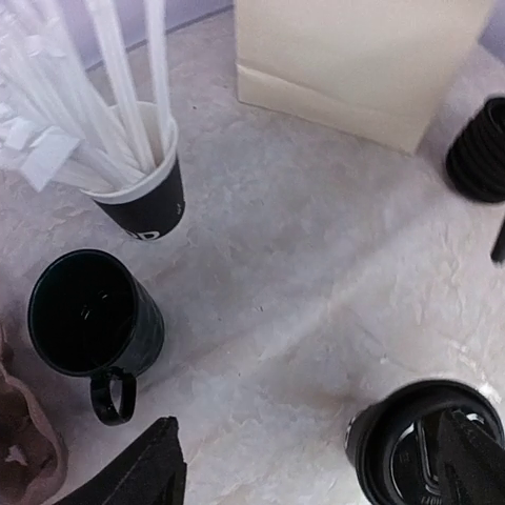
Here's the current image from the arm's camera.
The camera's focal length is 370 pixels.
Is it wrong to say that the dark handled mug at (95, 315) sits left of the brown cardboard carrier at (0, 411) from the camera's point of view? Yes
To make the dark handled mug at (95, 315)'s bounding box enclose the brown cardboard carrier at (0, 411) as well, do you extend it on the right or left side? Left
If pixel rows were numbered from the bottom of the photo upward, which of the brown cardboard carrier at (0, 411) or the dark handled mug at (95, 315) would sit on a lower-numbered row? The brown cardboard carrier
